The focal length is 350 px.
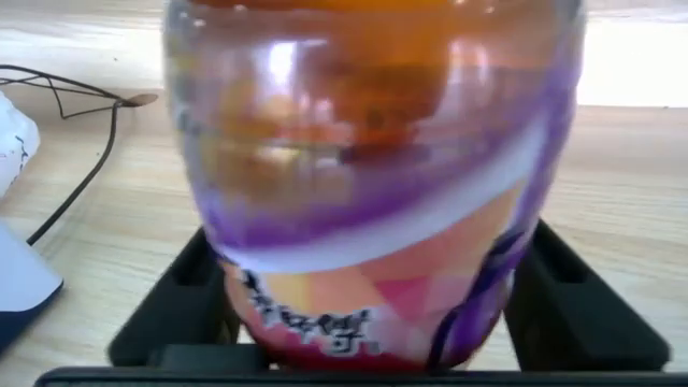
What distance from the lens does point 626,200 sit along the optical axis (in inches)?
10.36

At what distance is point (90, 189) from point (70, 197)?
2.6cm

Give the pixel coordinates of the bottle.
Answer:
(366, 194)

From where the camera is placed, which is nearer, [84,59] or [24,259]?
[24,259]

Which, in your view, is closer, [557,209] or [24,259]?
[24,259]

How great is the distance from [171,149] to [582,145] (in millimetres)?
403

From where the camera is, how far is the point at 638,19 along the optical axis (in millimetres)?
325

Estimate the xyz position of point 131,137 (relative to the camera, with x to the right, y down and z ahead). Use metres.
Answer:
(-0.242, -0.063, 0.401)

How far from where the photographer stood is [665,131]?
32.7cm

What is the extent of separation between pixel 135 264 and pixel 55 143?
10.19 inches

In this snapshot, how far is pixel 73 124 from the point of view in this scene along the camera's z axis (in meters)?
0.437

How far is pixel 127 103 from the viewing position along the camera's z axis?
47.4cm

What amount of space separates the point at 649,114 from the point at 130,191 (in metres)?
0.510

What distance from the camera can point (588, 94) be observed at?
37.3 centimetres

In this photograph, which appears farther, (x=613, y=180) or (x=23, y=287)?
(x=613, y=180)

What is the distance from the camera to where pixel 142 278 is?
0.781ft

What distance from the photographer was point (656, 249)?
0.228 metres

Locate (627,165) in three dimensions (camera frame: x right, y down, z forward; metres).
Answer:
(0.238, -0.023, 0.294)
